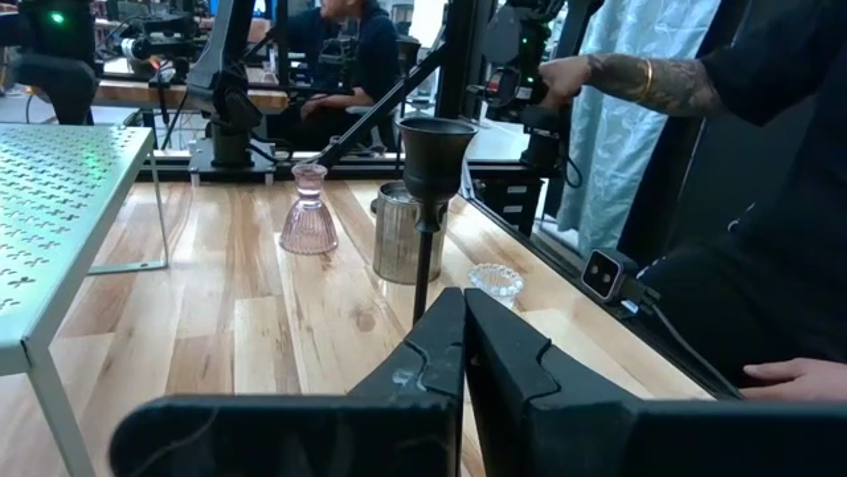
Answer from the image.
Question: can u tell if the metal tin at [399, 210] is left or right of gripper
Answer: Left, judging by the image.

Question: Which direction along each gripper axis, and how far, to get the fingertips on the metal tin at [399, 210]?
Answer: Move 39 mm to the left, 64 mm down and 332 mm forward.

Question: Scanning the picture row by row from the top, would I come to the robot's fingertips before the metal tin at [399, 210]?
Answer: No.

